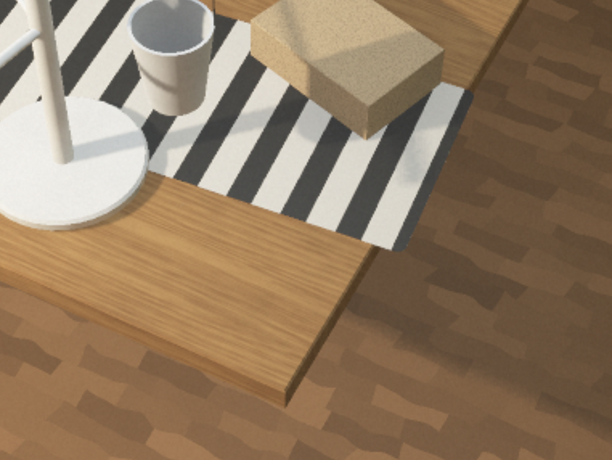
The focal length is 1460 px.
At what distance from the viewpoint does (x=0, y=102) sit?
56.59 inches

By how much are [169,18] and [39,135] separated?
0.618ft

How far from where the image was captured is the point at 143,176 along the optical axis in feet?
4.491

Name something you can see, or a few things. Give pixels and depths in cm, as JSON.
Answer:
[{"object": "cup", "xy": [172, 32], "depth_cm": 131.3}, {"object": "box", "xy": [346, 53], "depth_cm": 141.6}]

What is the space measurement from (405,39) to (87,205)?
0.351 meters

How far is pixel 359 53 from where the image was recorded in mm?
1417

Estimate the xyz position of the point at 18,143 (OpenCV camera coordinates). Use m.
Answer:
(-0.271, -0.081, 1.386)

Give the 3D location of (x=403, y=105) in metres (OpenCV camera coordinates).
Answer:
(0.096, -0.122, 1.429)

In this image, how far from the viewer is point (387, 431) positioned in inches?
81.96

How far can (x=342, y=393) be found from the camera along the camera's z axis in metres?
2.119

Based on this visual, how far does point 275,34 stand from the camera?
4.694 ft

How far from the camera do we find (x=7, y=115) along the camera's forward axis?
4.682 ft

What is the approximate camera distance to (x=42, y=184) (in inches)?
53.43
